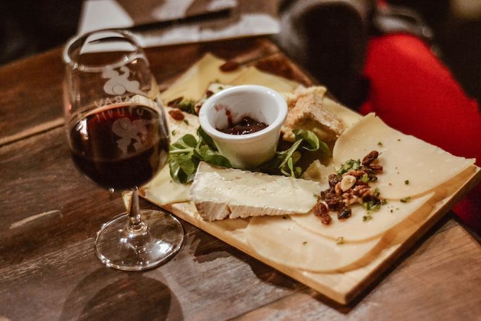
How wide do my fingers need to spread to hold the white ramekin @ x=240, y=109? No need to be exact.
My estimate is 6 cm.
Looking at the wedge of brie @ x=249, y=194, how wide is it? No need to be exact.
Maybe 3 cm.
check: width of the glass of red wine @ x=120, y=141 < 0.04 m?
No.
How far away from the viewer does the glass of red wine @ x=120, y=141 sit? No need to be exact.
It's roughly 46 cm from the lens.
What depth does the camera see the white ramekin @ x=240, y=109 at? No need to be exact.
Roughly 55 cm from the viewpoint.
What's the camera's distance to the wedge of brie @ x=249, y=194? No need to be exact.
Looks like 50 cm.
